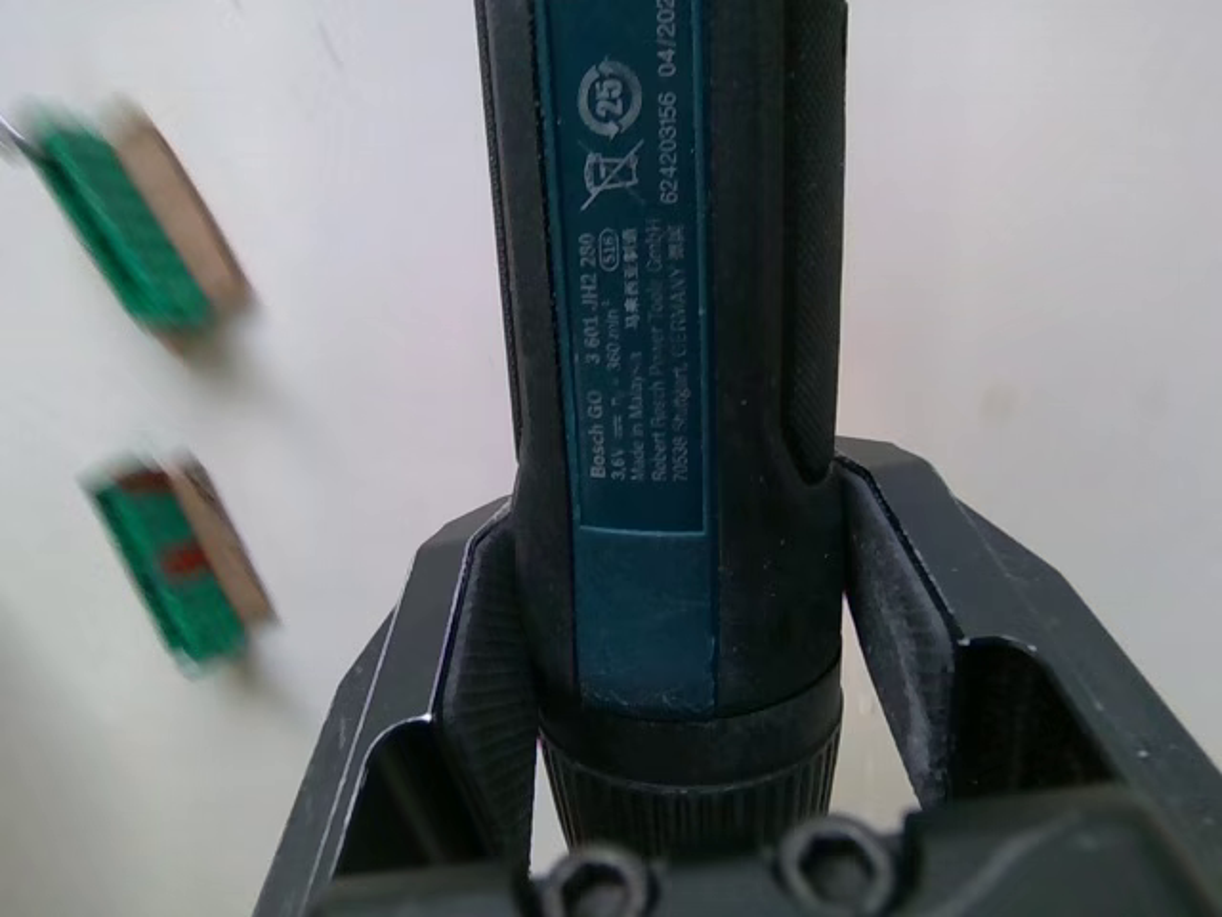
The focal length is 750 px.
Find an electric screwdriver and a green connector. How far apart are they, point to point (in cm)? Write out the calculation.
Electric screwdriver: pixel (669, 132), depth: about 6.1 cm
Green connector: pixel (134, 253), depth: about 14.8 cm
Difference in the image plane: about 10.2 cm
Depth difference = 14.8 - 6.1 = 8.7 cm
Straight-line distance = sqrt(difference in the image plane^2 + depth difference^2) = sqrt(10.2^2 + 8.7^2) = 13.4 cm
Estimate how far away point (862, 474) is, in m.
0.079
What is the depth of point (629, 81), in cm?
6.1
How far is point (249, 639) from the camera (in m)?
0.166
